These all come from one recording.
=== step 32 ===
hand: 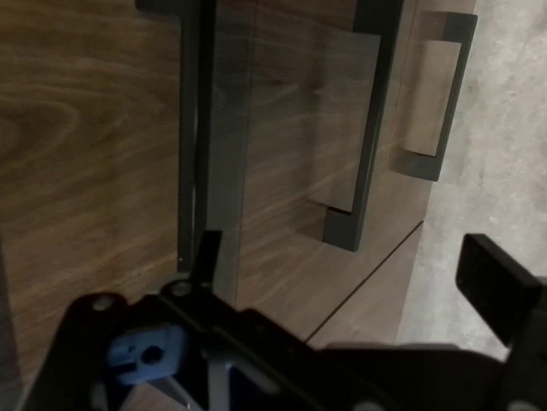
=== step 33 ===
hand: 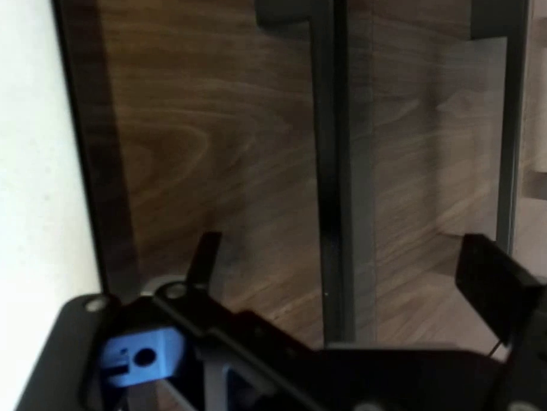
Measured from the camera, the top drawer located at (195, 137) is 0.149 m away.
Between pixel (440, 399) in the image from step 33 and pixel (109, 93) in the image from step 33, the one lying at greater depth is pixel (109, 93) in the image from step 33.
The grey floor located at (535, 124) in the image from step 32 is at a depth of 0.768 m.
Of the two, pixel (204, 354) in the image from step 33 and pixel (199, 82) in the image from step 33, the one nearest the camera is pixel (204, 354) in the image from step 33.
